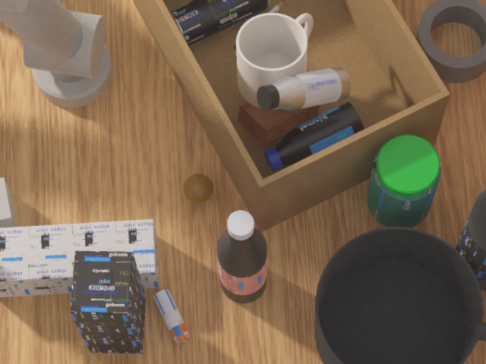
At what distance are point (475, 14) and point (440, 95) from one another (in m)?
0.23

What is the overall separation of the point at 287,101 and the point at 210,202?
20.0 centimetres

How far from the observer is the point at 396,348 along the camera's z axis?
1763 millimetres

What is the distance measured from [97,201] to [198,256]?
6.06 inches

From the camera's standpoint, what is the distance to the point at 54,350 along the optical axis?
177.2 centimetres

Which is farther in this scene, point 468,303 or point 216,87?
point 216,87

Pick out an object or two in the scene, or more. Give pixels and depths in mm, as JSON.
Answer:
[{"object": "jar", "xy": [403, 181], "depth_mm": 1699}]

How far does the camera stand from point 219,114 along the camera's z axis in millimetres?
1701

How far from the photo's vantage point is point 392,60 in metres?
1.83

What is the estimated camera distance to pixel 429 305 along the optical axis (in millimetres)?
1781

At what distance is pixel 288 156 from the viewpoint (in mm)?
1813

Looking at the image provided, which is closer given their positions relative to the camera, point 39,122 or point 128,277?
point 128,277

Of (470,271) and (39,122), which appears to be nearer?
(470,271)

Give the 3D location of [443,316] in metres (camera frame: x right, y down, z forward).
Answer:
(0.254, 0.170, 1.776)

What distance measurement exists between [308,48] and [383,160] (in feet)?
0.88

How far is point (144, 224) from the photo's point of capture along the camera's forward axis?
5.758 feet

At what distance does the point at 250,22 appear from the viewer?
176.8cm

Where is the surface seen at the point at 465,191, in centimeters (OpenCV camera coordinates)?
(29.2, 1.2, 183.9)
